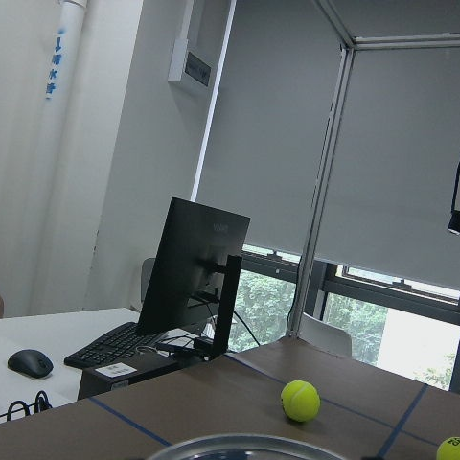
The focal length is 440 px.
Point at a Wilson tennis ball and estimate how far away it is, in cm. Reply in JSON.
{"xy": [301, 402], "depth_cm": 75.7}
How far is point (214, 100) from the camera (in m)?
2.766
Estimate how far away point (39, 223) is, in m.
2.269
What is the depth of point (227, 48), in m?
2.783
